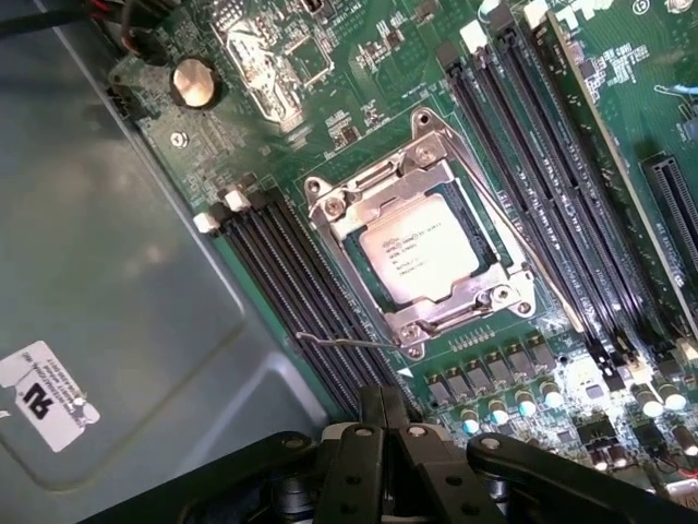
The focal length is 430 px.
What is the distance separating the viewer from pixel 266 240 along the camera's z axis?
212mm

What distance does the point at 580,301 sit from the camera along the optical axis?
0.186 m

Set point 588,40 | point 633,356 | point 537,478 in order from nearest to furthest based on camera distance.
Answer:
point 537,478 < point 588,40 < point 633,356

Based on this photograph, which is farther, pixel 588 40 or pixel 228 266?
pixel 228 266

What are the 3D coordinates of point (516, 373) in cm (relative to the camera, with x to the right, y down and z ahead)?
(8.1, 5.1, 20.5)

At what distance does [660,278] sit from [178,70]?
0.705ft

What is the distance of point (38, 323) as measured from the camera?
13.0 cm

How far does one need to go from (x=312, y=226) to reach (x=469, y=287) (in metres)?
0.076

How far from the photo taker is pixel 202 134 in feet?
0.664

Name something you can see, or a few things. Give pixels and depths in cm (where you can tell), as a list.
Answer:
- thin wire lever (344, 342)
- motherboard (327, 142): 19.0 cm

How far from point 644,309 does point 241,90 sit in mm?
198

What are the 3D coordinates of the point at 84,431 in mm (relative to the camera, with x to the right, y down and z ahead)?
(-80, 50, 128)

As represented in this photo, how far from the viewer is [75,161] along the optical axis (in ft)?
0.559

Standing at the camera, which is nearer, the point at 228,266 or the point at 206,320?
the point at 206,320

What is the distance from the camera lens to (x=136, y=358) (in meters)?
0.155

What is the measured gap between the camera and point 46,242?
144mm

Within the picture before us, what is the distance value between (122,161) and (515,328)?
0.642ft

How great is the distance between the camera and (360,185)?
186 mm
